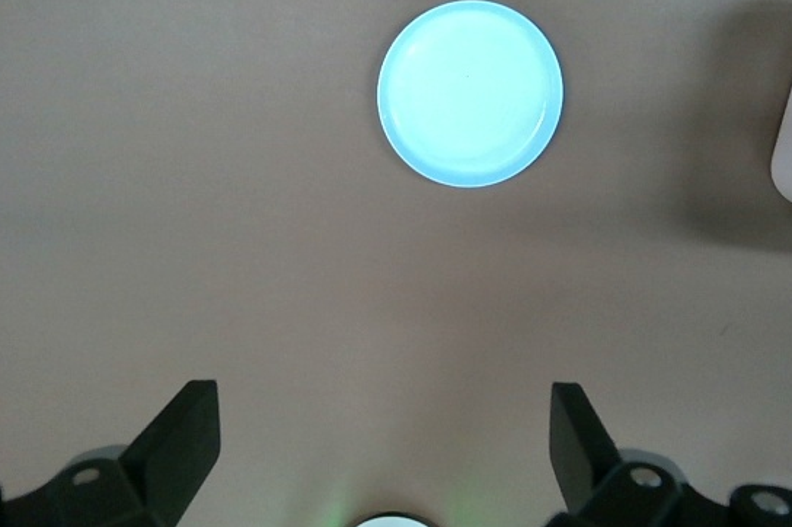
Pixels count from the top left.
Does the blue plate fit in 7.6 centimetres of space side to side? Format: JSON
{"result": false}
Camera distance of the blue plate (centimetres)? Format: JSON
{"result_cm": 57.5}
